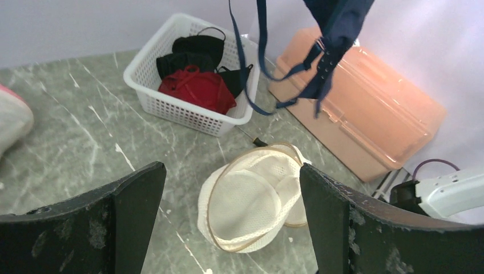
Teleop here — fingers closer to the bag at (x=249, y=198) or the blue fabric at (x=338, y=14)?
Answer:
The blue fabric.
